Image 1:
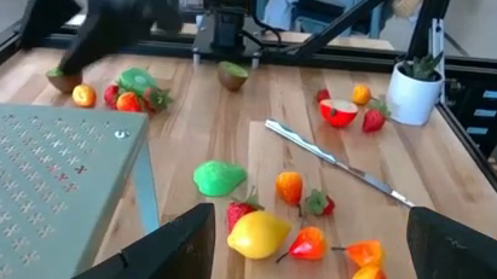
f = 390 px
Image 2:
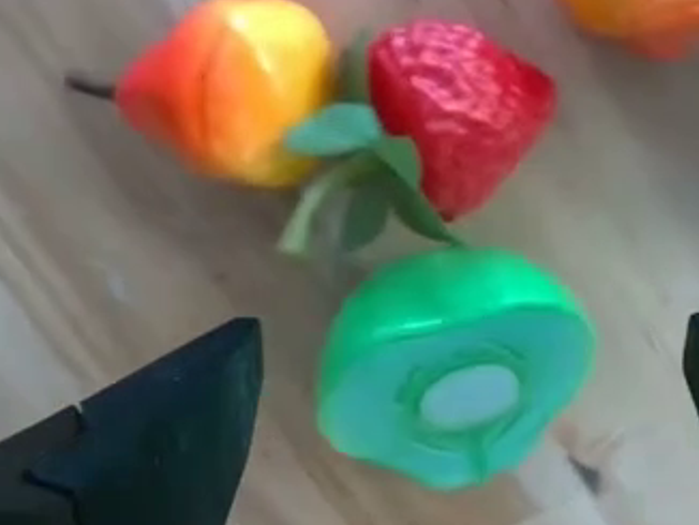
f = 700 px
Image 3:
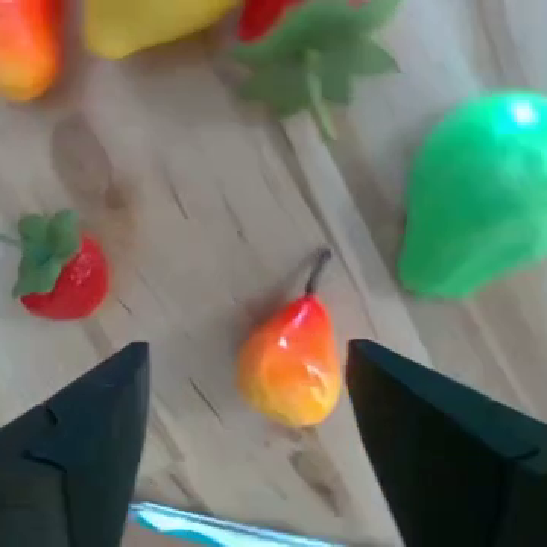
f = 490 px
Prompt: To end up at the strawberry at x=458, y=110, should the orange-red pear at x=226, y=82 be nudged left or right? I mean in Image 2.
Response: right

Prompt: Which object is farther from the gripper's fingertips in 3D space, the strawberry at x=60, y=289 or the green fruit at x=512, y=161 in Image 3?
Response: the green fruit

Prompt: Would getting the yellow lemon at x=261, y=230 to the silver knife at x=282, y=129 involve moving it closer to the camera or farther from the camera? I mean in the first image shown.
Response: farther

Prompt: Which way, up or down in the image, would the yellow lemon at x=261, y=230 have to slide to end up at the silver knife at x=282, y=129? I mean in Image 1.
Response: up

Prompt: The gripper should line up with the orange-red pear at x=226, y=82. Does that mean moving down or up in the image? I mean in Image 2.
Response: up

